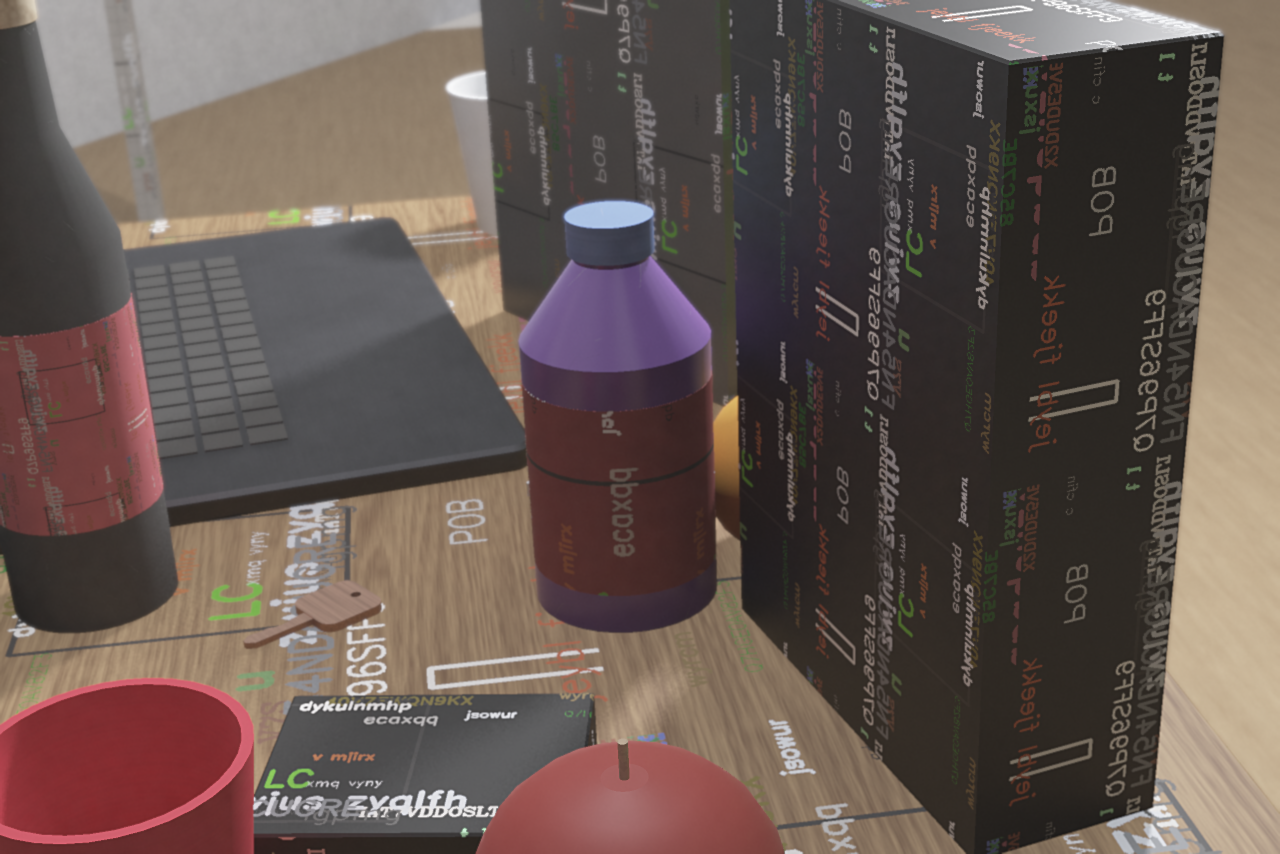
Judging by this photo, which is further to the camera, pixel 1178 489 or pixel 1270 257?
pixel 1270 257

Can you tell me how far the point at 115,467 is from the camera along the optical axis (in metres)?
0.631

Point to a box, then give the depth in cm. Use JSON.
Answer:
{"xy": [407, 768], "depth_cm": 51.2}

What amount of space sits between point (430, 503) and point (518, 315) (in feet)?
0.702

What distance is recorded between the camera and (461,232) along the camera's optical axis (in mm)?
1063

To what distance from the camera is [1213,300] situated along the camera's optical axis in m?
2.899

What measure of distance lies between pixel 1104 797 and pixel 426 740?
19.7 centimetres

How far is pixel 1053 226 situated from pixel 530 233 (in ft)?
1.596

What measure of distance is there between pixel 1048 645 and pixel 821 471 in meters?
0.099

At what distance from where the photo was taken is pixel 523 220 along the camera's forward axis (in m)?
0.896

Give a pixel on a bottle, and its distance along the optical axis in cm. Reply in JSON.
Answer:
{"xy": [619, 433], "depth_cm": 60.0}

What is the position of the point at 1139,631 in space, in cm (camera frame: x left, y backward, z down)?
(-13.9, -49.7, 5.7)

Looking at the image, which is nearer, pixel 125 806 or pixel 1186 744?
pixel 125 806

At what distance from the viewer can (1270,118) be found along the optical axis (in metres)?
3.901

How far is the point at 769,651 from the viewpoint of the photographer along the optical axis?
2.023 ft

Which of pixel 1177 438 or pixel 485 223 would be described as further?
pixel 485 223

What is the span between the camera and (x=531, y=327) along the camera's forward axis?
0.614 meters

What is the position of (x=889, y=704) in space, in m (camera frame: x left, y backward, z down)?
(-0.075, -0.540, 0.084)

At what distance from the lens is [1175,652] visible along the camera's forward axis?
6.334 ft
